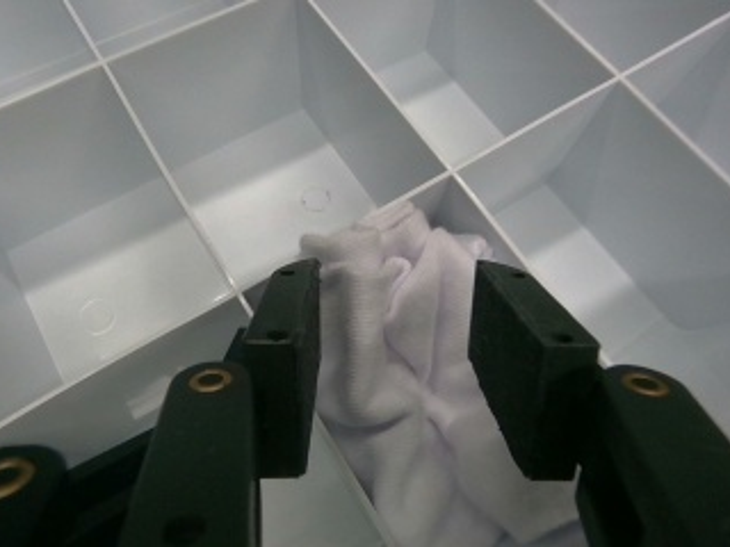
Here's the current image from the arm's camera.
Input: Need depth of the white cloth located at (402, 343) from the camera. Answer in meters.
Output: I'd say 0.173 m.
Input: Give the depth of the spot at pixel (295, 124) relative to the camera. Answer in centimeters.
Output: About 28.6 cm from the camera.
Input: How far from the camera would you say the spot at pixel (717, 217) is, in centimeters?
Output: Somewhere near 22.2 cm.
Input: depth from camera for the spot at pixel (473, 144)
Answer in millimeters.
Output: Maybe 299 mm.
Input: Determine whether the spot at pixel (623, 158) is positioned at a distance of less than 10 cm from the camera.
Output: no
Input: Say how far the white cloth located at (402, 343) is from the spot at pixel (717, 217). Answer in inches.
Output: Around 6.2 in.
